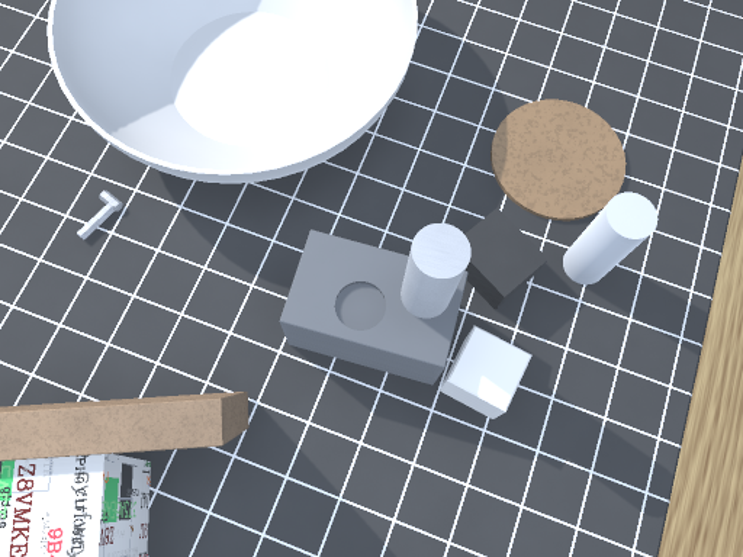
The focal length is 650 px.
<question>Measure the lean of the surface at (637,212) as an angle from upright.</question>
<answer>Approx. 90 degrees.</answer>
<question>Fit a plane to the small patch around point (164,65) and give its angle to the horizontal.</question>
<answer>Approx. 31 degrees.</answer>
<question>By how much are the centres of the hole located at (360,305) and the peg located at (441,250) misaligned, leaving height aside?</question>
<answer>Approx. 3.6 cm.</answer>
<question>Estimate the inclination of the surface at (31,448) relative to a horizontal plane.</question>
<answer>Approx. 11 degrees.</answer>
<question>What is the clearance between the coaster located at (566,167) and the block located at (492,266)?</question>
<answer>Approx. 2.5 cm.</answer>
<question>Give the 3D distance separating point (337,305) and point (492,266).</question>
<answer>Approx. 10.1 cm.</answer>
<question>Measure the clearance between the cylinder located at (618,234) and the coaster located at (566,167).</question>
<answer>Approx. 1.8 cm.</answer>
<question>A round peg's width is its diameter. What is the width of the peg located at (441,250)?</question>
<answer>Approx. 2.7 cm.</answer>
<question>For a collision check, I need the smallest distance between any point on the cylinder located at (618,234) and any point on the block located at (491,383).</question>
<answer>Approx. 7.0 cm.</answer>
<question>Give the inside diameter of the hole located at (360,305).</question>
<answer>Approx. 2.8 cm.</answer>
